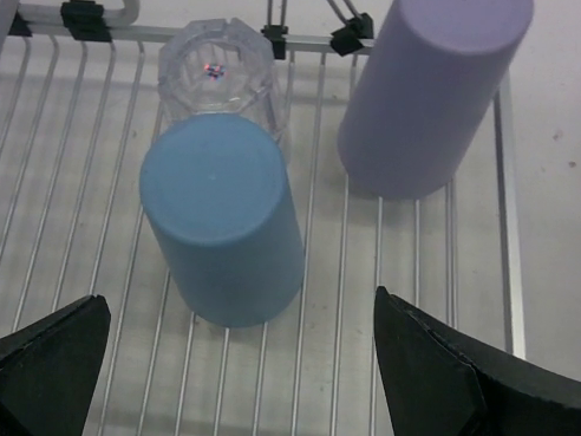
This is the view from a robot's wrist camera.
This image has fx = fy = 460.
How deep is the dish rack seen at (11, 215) relative to the fingertips, in the gripper's pointing direction, in cm? Digits only.
19.2

For alignment with the dish rack, would you move the gripper left or right?
left

